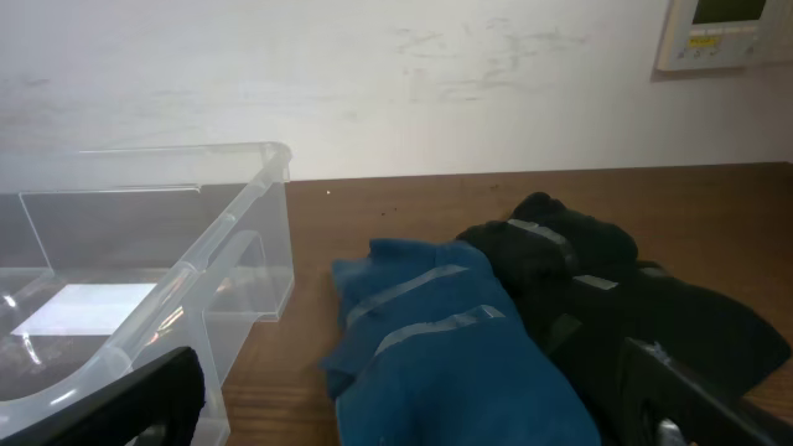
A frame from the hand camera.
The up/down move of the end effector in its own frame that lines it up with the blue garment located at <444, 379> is 8.3 centimeters down.
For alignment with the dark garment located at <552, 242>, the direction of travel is right.
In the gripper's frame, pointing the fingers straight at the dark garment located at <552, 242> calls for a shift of 14.0 centimeters right and 9.4 centimeters down.
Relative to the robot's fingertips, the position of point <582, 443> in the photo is lower.
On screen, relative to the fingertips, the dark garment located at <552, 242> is higher.
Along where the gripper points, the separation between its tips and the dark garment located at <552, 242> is 24.6 centimeters.
